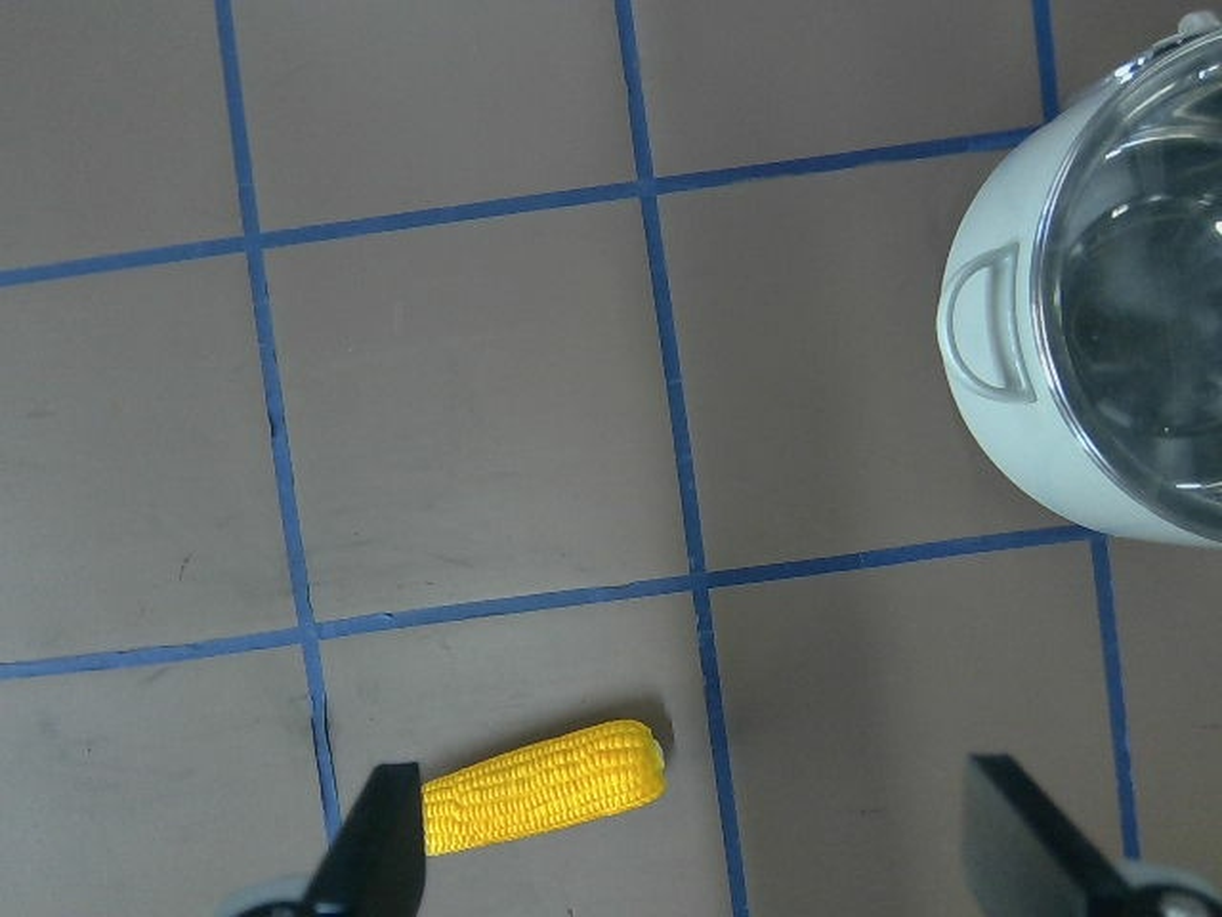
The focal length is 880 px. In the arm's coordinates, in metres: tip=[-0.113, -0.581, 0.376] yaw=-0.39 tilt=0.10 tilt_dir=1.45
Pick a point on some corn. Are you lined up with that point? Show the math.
Corn: at (545, 788)
Spot straight below the gripper: (653, 548)
Gap right in the image ≈ -0.063 m
Gap up in the image ≈ -0.129 m
Image right, in the arm's axes = (cos(yaw), sin(yaw)) = (cos(-0.39), sin(-0.39)) = (0.925, -0.380)
Image up, in the arm's axes = (-sin(yaw), cos(yaw)) = (0.380, 0.925)
Move = gap right × image right + gap up × image up = -0.063 × (0.925, -0.380) + (-0.129) × (0.380, 0.925) = (-0.107, -0.095) m
Goal = tip + move = (-0.113, -0.581) + (-0.107, -0.095) = (-0.220, -0.676) m
Distance to move = √((-0.107)² + (-0.095)²) = 0.143 m
Lined up (within 0.02 m)? 0.143 ≥ 0.02, so no
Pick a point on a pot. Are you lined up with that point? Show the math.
Pot: at (1012, 423)
Spot straight below the gripper: (653, 548)
Gap right in the image ≈ 0.181 m
Gap up in the image ≈ 0.071 m
Image right, in the arm's axes = (cos(yaw), sin(yaw)) = (cos(-0.39), sin(-0.39)) = (0.925, -0.380)
Image up, in the arm's axes = (-sin(yaw), cos(yaw)) = (0.380, 0.925)
Move = gap right × image right + gap up × image up = 0.181 × (0.925, -0.380) + 0.071 × (0.380, 0.925) = (0.194, -0.003) m
Goal = tip + move = (-0.113, -0.581) + (0.194, -0.003) = (0.081, -0.584) m
Distance to move = √(0.194² + (-0.003)²) = 0.194 m
Lined up (within 0.02 m)? 0.194 ≥ 0.02, so no
